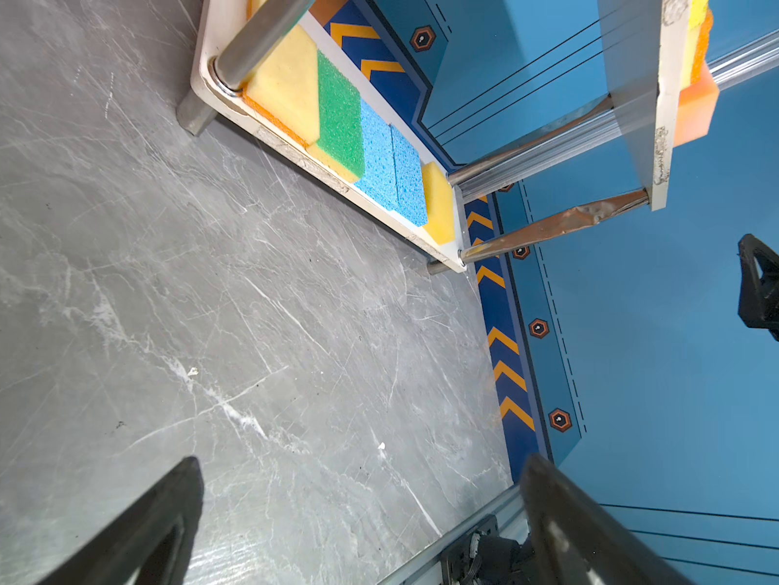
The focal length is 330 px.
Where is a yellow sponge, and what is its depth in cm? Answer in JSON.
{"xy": [438, 191], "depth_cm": 51.2}
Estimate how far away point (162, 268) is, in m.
0.253
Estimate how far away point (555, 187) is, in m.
0.849
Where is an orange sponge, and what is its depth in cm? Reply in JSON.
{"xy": [698, 98], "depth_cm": 29.1}
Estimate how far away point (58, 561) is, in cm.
17.6
